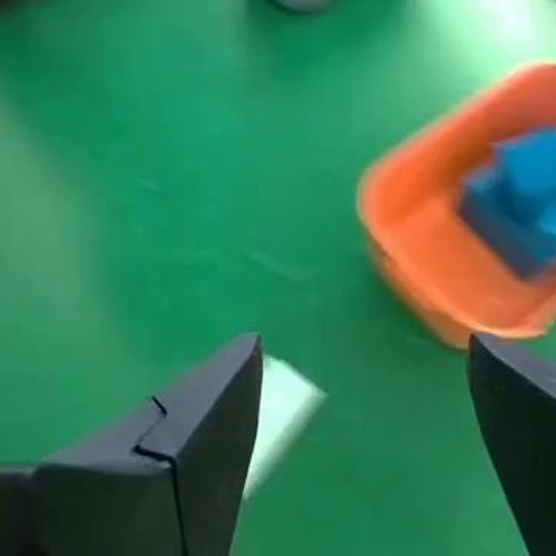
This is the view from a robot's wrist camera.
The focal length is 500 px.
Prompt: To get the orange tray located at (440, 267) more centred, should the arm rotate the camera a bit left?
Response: no

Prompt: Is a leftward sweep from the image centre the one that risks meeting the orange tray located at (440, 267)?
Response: no

